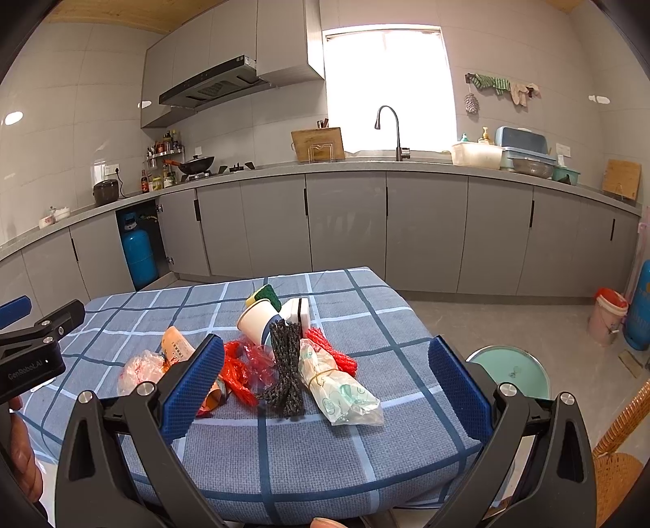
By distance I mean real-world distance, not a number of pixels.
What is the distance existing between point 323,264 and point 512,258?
1106 millimetres

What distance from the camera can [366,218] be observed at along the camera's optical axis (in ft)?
4.20

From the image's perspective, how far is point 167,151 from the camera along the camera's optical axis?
1888 mm

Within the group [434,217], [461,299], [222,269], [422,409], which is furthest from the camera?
[222,269]

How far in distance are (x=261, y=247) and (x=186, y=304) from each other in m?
1.02

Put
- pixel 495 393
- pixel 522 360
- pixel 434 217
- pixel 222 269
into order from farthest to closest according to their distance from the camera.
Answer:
pixel 222 269 → pixel 434 217 → pixel 522 360 → pixel 495 393

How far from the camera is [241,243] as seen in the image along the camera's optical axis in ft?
5.12

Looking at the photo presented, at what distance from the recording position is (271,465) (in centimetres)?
19.9

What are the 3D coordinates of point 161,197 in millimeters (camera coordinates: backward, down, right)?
(-1607, -548, -1287)

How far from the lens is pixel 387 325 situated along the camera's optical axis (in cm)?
43.2

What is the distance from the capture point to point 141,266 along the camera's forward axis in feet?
5.29

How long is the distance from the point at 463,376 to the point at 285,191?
4.522 ft

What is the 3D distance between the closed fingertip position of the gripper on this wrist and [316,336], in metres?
0.25

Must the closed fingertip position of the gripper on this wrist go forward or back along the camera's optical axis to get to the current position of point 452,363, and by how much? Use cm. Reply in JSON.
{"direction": "back", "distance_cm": 4.7}

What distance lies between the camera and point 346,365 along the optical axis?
31.1cm

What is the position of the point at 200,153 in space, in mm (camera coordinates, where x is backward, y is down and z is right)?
(-2004, -1086, -1195)

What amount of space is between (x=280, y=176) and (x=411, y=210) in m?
0.73

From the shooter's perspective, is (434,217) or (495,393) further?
(434,217)

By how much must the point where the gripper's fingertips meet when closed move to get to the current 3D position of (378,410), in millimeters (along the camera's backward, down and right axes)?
(-106, 118, 56)

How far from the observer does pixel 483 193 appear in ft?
3.44

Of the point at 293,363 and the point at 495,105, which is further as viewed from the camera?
the point at 495,105

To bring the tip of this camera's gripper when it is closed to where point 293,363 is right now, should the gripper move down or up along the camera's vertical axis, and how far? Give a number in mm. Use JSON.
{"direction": "down", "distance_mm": 81}

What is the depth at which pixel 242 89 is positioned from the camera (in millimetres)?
1613

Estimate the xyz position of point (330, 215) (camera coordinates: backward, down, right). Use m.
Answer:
(-1.328, -0.279, 0.022)

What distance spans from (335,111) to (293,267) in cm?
117.8

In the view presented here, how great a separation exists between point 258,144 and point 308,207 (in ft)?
3.13

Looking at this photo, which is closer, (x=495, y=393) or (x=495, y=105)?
(x=495, y=393)
